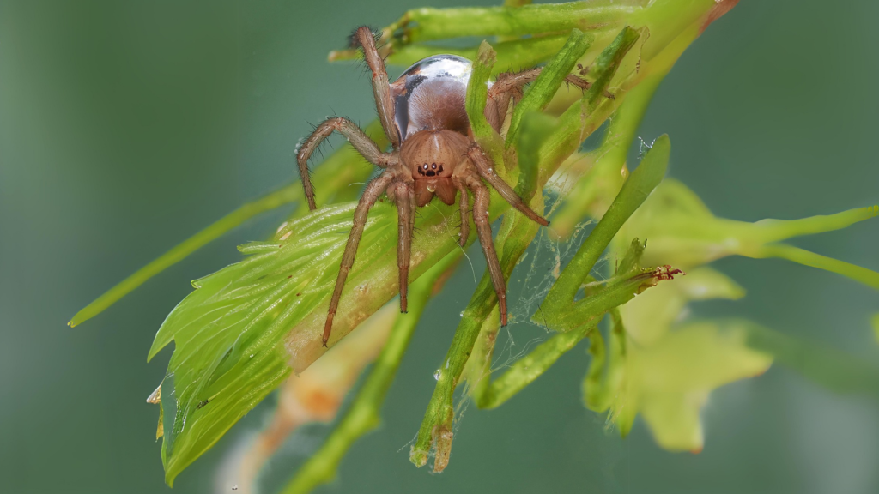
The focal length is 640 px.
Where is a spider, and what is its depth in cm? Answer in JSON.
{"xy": [426, 155], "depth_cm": 3.9}
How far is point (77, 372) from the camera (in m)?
0.06
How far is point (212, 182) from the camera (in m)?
0.06
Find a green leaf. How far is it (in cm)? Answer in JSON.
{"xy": [688, 378], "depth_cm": 5.0}
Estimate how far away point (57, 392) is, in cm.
5.9
